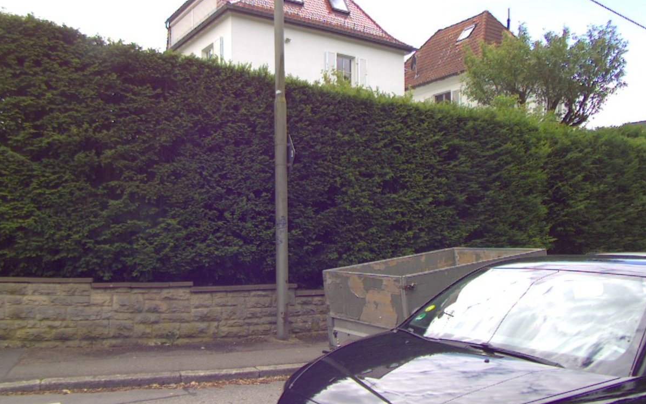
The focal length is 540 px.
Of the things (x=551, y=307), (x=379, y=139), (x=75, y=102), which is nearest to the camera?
(x=551, y=307)

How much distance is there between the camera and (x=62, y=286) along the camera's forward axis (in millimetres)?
6466

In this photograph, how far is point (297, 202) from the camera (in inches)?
320

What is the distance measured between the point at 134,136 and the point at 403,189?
14.8 ft

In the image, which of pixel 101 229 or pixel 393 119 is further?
pixel 393 119

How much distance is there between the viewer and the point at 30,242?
6.34m

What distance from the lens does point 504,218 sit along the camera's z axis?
35.3 feet

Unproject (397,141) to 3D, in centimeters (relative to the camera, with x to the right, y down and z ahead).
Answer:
(120, -96, 922)

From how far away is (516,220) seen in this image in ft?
36.1

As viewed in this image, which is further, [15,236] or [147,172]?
[147,172]

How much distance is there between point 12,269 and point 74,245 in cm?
96

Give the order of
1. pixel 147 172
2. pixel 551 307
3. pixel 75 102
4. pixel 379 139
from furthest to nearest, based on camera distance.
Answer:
pixel 379 139 → pixel 147 172 → pixel 75 102 → pixel 551 307

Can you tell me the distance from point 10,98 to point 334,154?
15.2ft

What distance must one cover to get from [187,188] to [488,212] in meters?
5.97

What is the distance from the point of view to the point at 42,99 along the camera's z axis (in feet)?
20.7

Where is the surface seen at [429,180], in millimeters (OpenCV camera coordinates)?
(1814, -347, 9633)

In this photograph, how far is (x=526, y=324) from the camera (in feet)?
14.0

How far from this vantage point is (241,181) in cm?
772

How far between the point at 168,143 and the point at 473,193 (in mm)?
5673

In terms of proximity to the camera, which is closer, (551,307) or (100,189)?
(551,307)

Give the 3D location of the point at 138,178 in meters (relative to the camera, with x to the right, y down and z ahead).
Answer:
(-2.52, -0.31, 7.09)

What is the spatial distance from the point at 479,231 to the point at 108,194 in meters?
6.94

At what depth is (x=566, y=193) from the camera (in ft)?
41.1
